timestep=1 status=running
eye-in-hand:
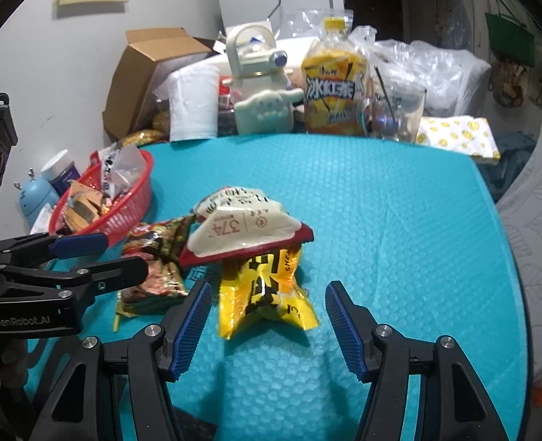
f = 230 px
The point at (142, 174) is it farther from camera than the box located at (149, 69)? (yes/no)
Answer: No.
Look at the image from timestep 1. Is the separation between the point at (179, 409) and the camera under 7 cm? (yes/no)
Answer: No.
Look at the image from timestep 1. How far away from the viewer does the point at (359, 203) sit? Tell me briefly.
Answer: The point at (359, 203) sits 22.6 cm from the camera.
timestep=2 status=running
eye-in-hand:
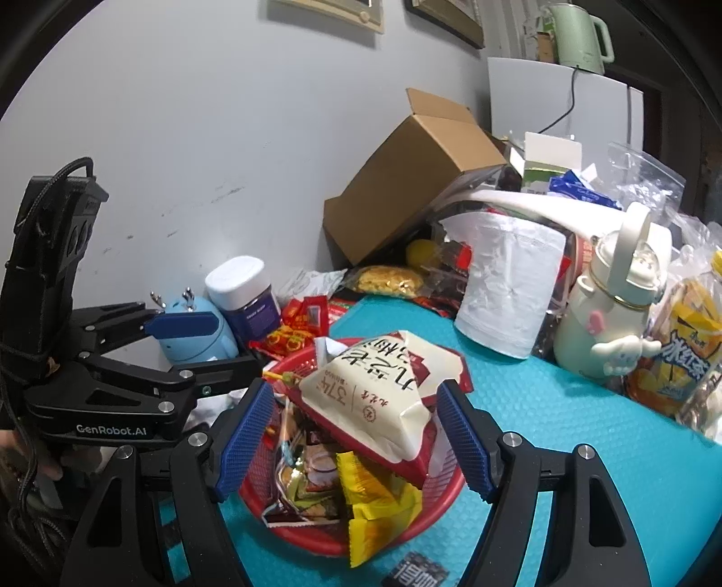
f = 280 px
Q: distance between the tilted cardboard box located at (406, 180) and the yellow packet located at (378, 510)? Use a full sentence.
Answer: The yellow packet located at (378, 510) lies at a distance from the tilted cardboard box located at (406, 180) of about 31.1 cm.
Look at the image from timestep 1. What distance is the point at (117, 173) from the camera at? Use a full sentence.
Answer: From where the picture was taken, the point at (117, 173) is about 22.9 cm away.
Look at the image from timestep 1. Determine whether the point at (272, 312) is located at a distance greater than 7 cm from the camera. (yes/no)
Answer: Yes.
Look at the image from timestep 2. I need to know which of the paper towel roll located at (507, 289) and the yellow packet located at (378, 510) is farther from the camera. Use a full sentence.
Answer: Of the paper towel roll located at (507, 289) and the yellow packet located at (378, 510), the more distant from the viewpoint is the paper towel roll.
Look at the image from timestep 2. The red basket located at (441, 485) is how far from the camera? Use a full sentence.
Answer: In camera coordinates, the red basket located at (441, 485) has a depth of 14.9 cm.
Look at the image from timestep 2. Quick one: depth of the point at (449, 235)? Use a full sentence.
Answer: From the look of it, the point at (449, 235) is 30.5 cm from the camera.
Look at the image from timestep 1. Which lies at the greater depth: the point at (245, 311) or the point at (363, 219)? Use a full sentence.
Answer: Between the point at (245, 311) and the point at (363, 219), the object deeper in the scene is the point at (363, 219).
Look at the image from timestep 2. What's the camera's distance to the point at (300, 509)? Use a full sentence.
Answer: The range from the camera to the point at (300, 509) is 14.3 cm.
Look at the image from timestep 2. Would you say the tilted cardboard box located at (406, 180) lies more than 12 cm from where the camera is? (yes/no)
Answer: Yes.
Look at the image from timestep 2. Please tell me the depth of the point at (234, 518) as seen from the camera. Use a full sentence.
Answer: The photo places the point at (234, 518) at a depth of 17.3 cm.
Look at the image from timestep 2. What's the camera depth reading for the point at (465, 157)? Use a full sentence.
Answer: The camera is separated from the point at (465, 157) by 26.8 cm.
